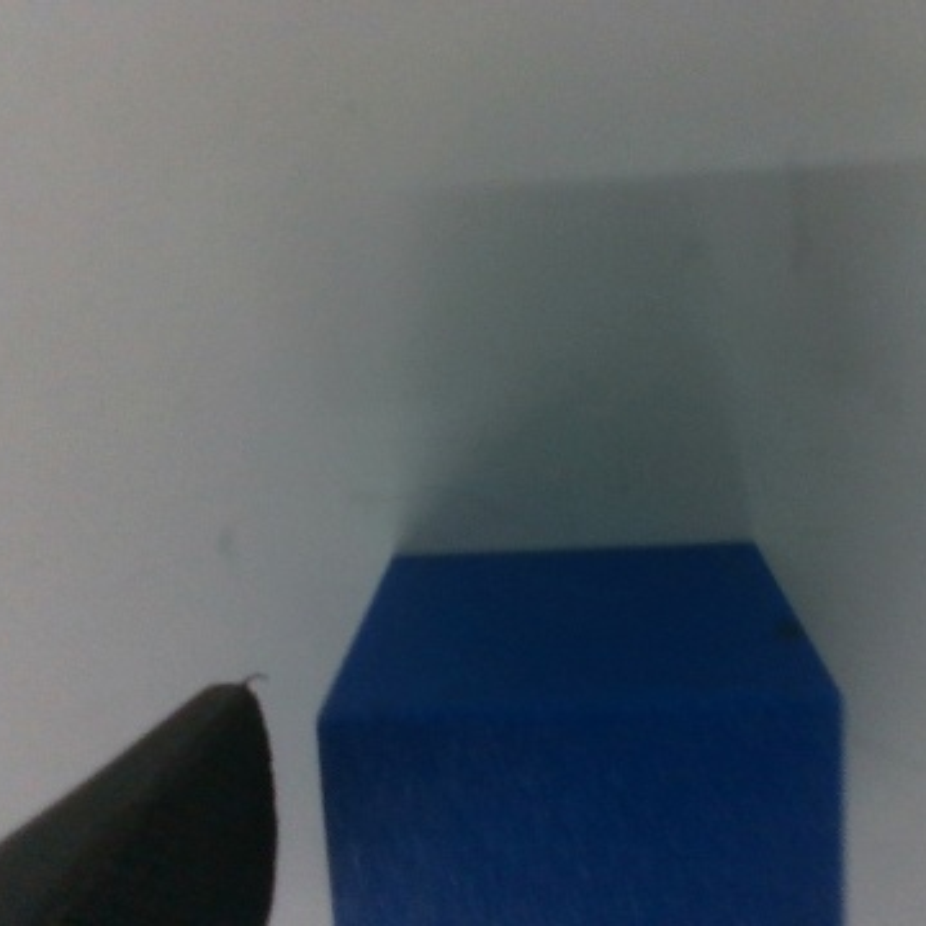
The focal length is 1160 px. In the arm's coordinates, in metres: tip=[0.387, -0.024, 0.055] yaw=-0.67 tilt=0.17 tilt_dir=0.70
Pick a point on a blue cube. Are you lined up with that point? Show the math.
Blue cube: at (585, 747)
Where the gripper would land: (635, 748)
Gap right in the picture ≈ -0.005 m
Gap up in the picture ≈ 0.003 m
Picture right, in the arm's axes = (cos(yaw), sin(yaw)) = (cos(-0.67), sin(-0.67)) = (0.784, -0.621)
Picture up, in the arm's axes = (-sin(yaw), cos(yaw)) = (0.621, 0.784)
Move = gap right * picture right + gap up * picture up = -0.005 * (0.784, -0.621) + 0.003 * (0.621, 0.784) = (-0.002, 0.005) m
Goal = tip + move = (0.387, -0.024) + (-0.002, 0.005) = (0.385, -0.019) m
Length of the move = sqrt((-0.002)^2 + 0.005^2) = 0.005 m
Lined up (within 0.02 m)? 0.005 < 0.02, so yes
